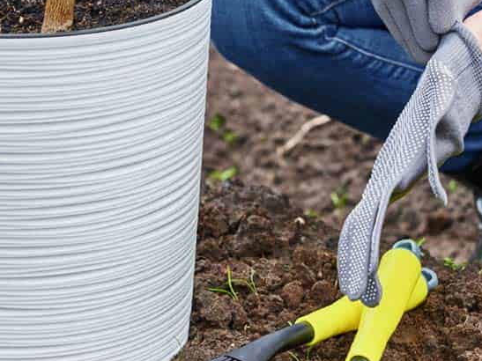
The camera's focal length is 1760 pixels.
Depth to the glove cuff at (467, 65), please. In m, please. No need to be exact.
1.4 meters

What is the longest measurement of the gray gardening glove at (416, 153) in m? No need to be exact.
0.2 meters

